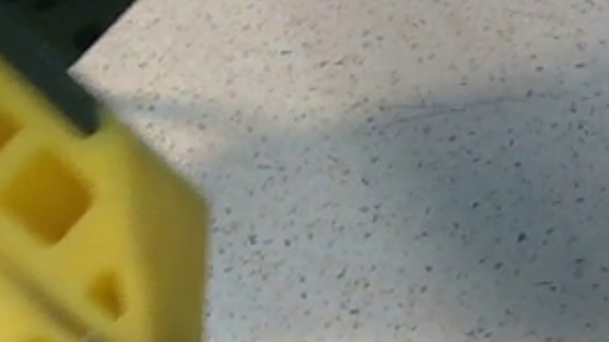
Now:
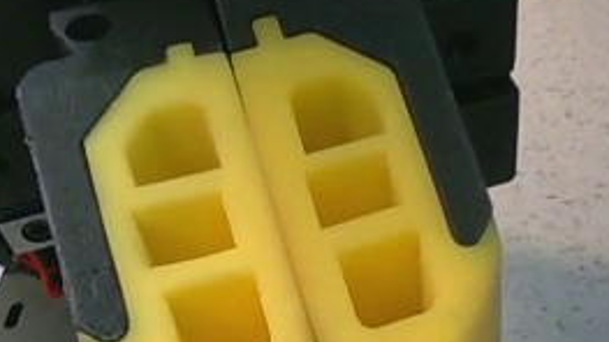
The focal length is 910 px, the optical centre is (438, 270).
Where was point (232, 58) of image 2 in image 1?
moved
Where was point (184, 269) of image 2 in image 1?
moved
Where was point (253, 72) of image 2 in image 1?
moved
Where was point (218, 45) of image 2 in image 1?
moved
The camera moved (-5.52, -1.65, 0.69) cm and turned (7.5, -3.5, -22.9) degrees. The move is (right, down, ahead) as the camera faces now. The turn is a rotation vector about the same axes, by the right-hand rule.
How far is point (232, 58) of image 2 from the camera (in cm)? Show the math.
Same point in image 1: it moved, so can't triangulate
Estimated depth ≈ 11.8 cm
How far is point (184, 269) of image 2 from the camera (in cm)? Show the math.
Same point in image 1: it moved, so can't triangulate
Estimated depth ≈ 10.7 cm
